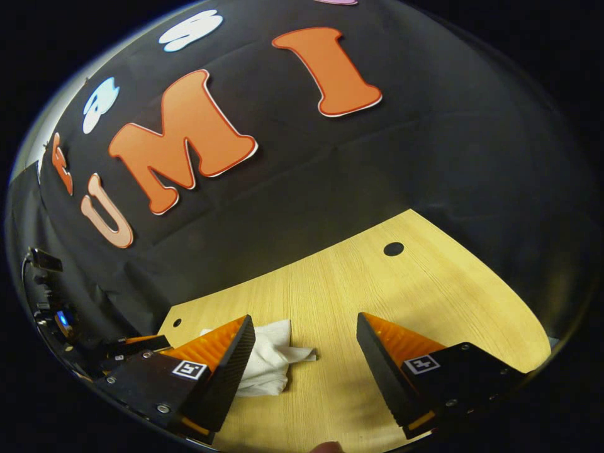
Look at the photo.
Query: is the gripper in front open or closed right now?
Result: the gripper is open.
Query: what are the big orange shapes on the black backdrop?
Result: cutout letters
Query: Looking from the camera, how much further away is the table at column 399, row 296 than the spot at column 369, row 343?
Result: 24.6 centimeters
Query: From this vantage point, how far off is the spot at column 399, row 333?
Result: 9.7 centimeters
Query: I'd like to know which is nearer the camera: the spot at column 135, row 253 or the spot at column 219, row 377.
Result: the spot at column 219, row 377
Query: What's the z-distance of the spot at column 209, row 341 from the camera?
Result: 9.1 centimeters
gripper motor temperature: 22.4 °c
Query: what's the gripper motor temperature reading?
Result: the gripper motor is at 22.4 °c.
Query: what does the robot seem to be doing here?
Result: it looks like it's getting ready to handle a white cloth on the table.
